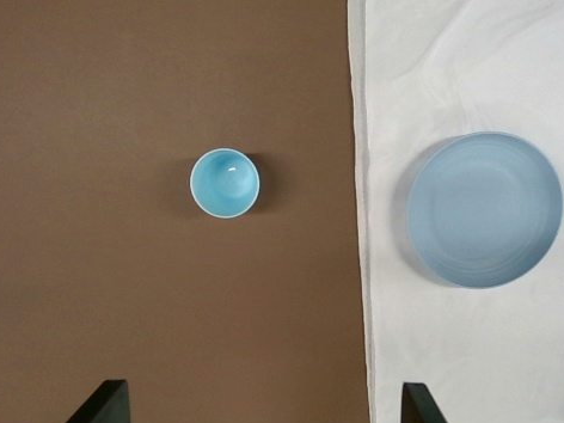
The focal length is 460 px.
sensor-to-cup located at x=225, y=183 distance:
585 millimetres
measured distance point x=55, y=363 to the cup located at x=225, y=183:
342 millimetres
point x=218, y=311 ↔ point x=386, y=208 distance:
259 millimetres
